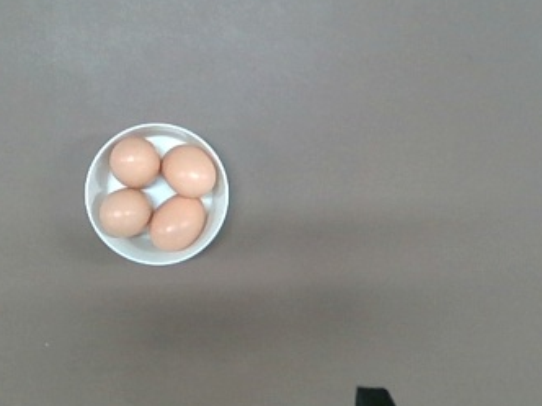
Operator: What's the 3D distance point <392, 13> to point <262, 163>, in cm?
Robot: Straight-line distance, point <392, 13> to point <262, 163>: 17.6 cm.
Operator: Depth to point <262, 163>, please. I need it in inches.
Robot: The camera is separated from point <262, 163> by 22.4 in.
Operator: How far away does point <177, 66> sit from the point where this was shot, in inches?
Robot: In this image, the depth of point <177, 66> is roughly 21.5 in.
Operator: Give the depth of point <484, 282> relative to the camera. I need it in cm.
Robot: Along the camera's viewing axis, point <484, 282> is 60.9 cm out.
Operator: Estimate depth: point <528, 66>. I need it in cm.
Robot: Seen from the camera, point <528, 66> lies at a depth of 58.0 cm.
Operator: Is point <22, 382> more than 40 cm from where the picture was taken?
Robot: Yes
